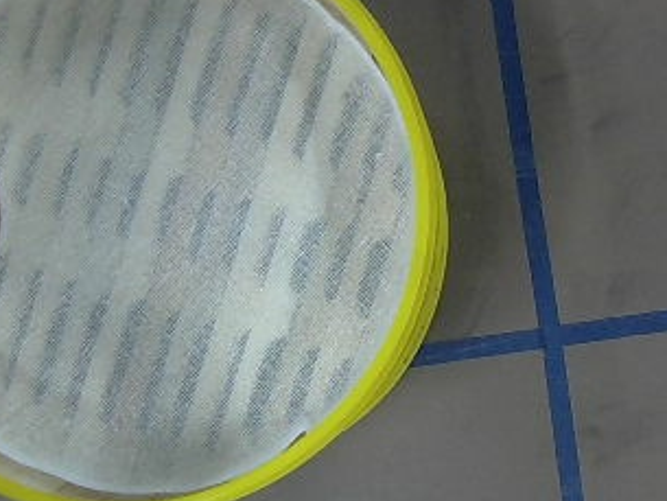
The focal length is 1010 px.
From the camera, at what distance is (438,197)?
38.7 centimetres

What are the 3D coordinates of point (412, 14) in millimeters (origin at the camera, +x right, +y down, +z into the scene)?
(37, -111, 479)

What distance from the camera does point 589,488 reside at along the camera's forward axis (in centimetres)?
45.9

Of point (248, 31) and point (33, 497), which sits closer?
point (33, 497)

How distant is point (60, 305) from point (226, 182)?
0.080 metres

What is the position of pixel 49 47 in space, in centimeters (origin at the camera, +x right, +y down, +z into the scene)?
(-10.8, -7.8, 41.4)

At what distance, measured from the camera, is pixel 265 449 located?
1.271ft

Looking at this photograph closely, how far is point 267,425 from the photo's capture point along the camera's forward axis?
0.393m

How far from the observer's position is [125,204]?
0.409 metres

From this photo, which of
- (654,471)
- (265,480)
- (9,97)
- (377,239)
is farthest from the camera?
(654,471)

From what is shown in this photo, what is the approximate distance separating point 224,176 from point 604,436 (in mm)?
211

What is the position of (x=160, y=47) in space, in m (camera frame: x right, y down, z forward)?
(-0.065, -0.078, 0.408)

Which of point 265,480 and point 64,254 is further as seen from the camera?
point 64,254

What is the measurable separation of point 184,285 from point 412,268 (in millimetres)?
98

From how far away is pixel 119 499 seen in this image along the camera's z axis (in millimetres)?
381

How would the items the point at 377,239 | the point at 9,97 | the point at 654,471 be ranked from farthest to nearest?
the point at 654,471, the point at 9,97, the point at 377,239

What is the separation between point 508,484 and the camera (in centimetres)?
46.4

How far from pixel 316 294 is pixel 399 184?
53 millimetres

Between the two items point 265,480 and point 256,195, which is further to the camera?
point 256,195

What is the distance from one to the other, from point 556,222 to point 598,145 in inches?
1.60

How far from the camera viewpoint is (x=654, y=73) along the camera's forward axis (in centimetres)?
46.1

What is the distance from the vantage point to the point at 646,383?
1.497 feet

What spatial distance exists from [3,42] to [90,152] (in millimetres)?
53
